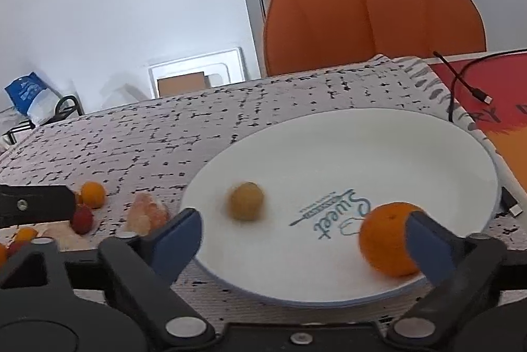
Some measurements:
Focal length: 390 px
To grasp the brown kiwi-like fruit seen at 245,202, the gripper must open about 2.5 centimetres.
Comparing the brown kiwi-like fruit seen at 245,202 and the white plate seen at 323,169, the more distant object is the white plate.
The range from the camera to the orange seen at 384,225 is 19.3 centimetres.
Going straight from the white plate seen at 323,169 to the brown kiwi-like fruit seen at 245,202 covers 7.6 centimetres.
